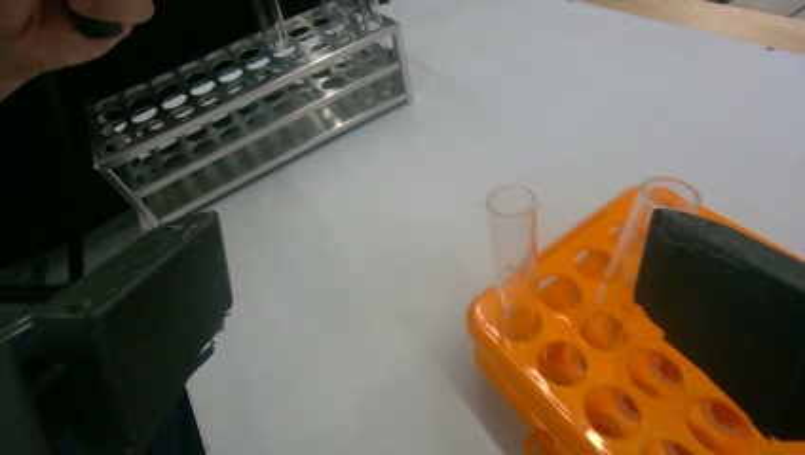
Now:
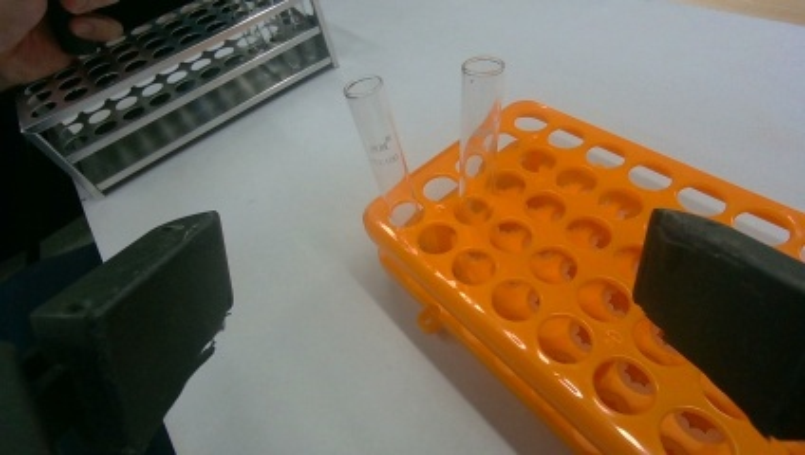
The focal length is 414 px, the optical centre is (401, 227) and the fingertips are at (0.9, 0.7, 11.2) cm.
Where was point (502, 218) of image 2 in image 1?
[638, 346]
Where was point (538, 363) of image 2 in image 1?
out of view
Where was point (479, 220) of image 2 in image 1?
[612, 345]
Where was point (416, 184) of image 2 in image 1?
[531, 283]
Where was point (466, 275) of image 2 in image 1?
[599, 417]
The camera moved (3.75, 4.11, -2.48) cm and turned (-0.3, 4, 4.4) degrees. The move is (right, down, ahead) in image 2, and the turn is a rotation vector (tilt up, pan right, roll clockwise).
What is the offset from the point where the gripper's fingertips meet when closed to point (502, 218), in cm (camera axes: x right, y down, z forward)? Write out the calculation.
In image 1: (638, 346)
Lens distortion: small
Without the rotation = (638, 346) rotated by (0.3, -4, -4.4) degrees = (609, 323)
Shift in x = 609 - 502 = 107 px
Pixels from centre = 609 - 401 = 208 px
Depth = (focal length · move right - pixels from centre · move ahead) / shift = (414 · 3.75 - 208 · (-2.48)) / 107 = (1552.5 - (-515.84)) / 107 = 2068.34 / 107 = 19.3 cm
Right of the camera = (x - centre x) · depth / focal length = (502 - 401) · 19.3 / 414 = 4.7 cm
Down from the camera = (y - centre y) · depth / focal length = (218 - 227) · 19.3 / 414 = -0.4 cm
Offset = (right, down, depth) - fingertips = (4.7, -0.4, 19.3) - (0.9, 0.7, 11.2) = (3.8, -1.1, 8.1) cm
Between the fingers? no
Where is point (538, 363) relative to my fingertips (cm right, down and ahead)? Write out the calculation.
In image 1: out of view, so can't triangulate
Depth by eye ≈ 14.2 cm
Right of the camera = (x - centre x) · depth / focal length = (538 - 401) · 14.2 / 414 = 4.7 cm
Down from the camera = (y - centre y) · depth / focal length = (363 - 227) · 14.2 / 414 = 4.7 cm
Offset = (right, down, depth) - fingertips = (4.7, 4.7, 14.2) - (0.9, 0.7, 11.2) = (3.8, 4.0, 3.0) cm
Between the fingers? no
